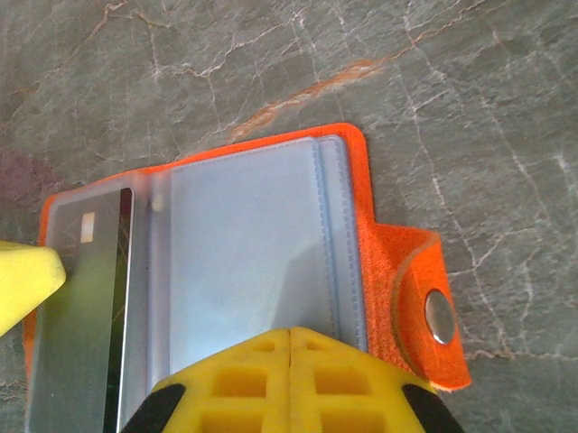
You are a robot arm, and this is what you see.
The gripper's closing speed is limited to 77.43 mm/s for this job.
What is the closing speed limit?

77.43 mm/s

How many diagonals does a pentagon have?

A pentagon has five diagonals.

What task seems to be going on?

Handling a card holder

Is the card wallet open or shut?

Open

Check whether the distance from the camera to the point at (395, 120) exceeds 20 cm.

No

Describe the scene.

An orange card holder with clear plastic sleeves lies open on a dark grey, stone-like surface with pale veins. A dark card sits in the left sleeve, and a strap with a metal snap sticks out on the right. Yellow gripper fingers reach in from the left and bottom edges.

